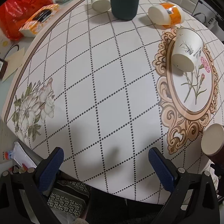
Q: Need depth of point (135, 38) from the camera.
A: 19.7 cm
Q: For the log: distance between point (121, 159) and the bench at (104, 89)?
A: 13.2 cm
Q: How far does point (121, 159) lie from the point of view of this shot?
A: 18.1 cm
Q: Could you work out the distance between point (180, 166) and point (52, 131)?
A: 28.9 cm
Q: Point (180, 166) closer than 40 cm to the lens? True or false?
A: True
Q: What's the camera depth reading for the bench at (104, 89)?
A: 19.1 cm
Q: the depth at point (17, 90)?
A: 20.0 cm
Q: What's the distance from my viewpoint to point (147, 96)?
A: 18.8 cm
